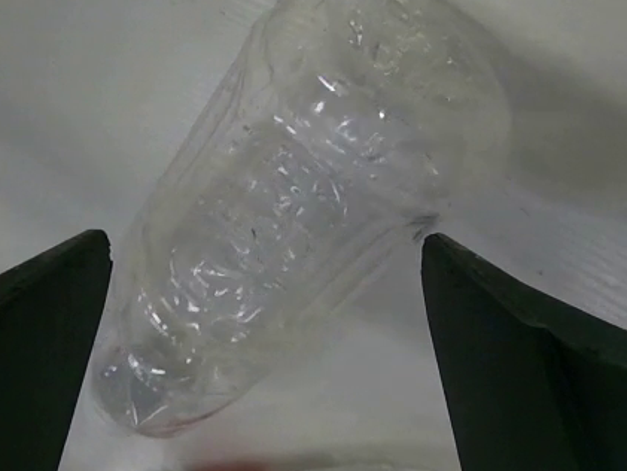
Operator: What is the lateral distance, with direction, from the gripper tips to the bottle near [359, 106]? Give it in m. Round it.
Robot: right by 0.03
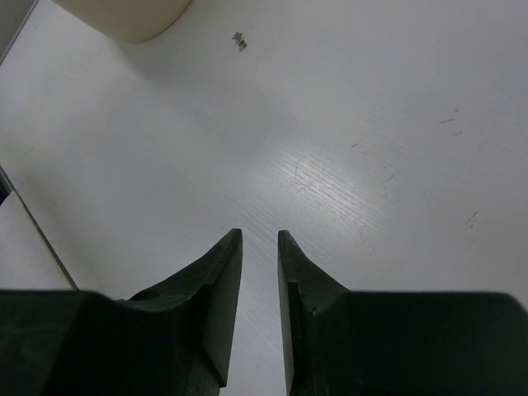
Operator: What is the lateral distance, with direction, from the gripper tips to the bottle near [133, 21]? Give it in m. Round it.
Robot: left by 0.18
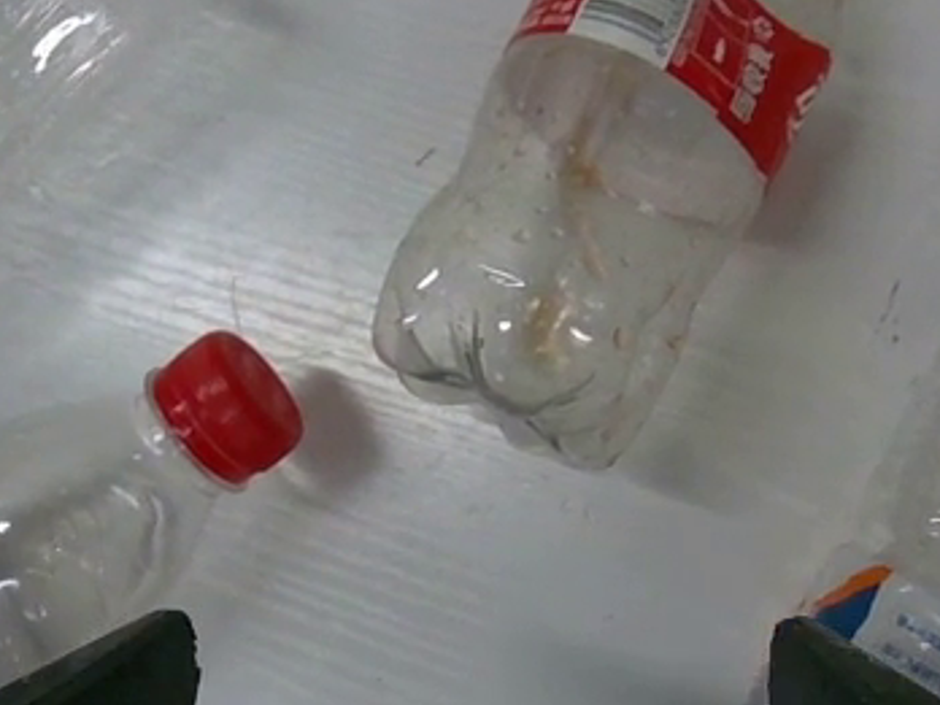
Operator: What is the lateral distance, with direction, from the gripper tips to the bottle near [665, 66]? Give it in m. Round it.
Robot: right by 0.03
